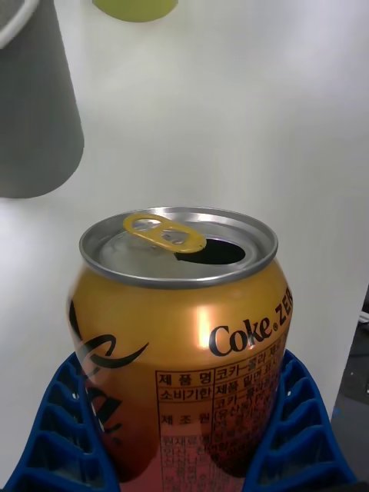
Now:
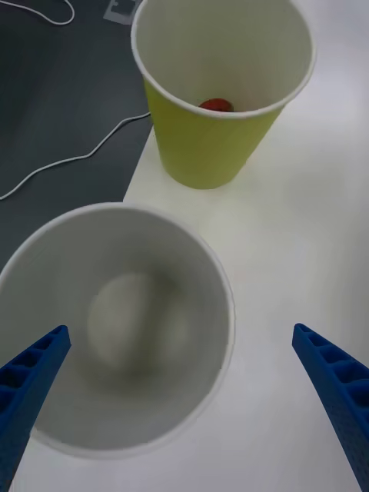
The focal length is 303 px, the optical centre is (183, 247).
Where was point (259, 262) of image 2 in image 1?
[178, 103]
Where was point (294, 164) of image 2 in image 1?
[237, 11]
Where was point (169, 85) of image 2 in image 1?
out of view
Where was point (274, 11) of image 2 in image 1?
out of view
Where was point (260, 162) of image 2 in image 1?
[199, 3]
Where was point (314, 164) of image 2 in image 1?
[260, 14]
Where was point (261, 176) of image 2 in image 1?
[198, 17]
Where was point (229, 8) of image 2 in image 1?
out of view
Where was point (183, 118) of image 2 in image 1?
out of view
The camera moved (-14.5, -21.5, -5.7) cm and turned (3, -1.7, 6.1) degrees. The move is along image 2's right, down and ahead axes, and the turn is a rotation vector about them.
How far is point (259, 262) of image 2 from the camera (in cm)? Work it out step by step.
Match in image 1: (178, 103)
Lens distortion: small
Corrected for the turn = (178, 103) rotated by (-3, 1.7, -6.1) degrees = (173, 123)
Shift in y = 123 - 262 = -139 px
Pixels from centre = 123 - 247 = -124 px
Depth = (focal length * move down - pixels from centre * move ahead) / shift = (303 * (-21.5) - (-124) * (-5.7)) / (-139) = (-6514.5 - 706.8) / (-139) = -7221.3 / (-139) = 52.0 cm
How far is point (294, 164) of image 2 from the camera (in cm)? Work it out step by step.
Match in image 1: (237, 11)
Lens distortion: small
Corrected for the turn = (237, 11) rotated by (-3, 1.7, -6.1) degrees = (220, 30)
Shift in y = 30 - 164 = -134 px
Pixels from centre = 30 - 247 = -217 px
Depth = (focal length * move down - pixels from centre * move ahead) / shift = (303 * (-21.5) - (-217) * (-5.7)) / (-134) = (-6514.5 - 1236.9) / (-134) = -7751.4 / (-134) = 57.8 cm
